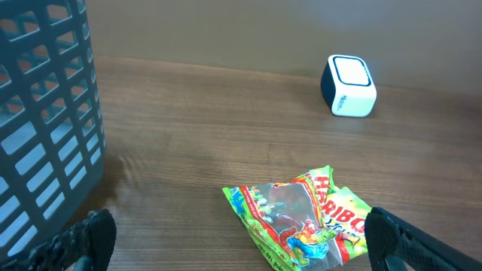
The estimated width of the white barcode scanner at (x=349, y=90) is 11 centimetres.
